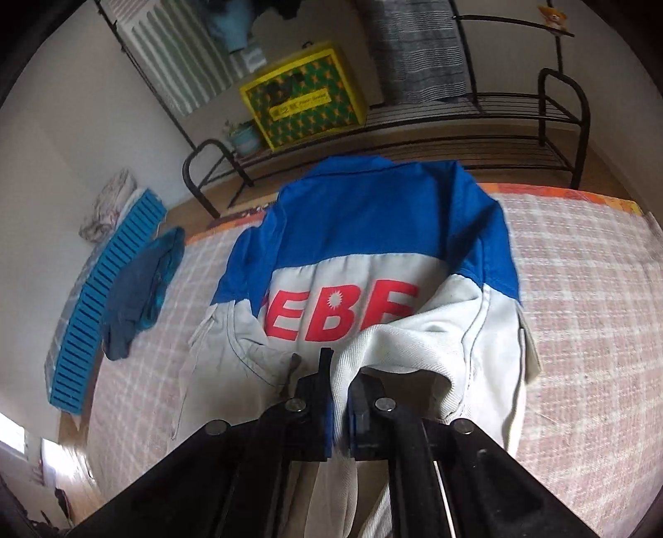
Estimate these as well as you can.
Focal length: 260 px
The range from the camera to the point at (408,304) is 20.0 centimeters.
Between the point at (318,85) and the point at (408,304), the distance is 68.6 centimeters.
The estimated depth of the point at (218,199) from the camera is 132.5 centimeters.
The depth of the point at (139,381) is 29.5 centimeters.
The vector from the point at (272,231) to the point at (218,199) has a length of 124.5 centimeters.
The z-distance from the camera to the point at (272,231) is 32.2 centimeters.
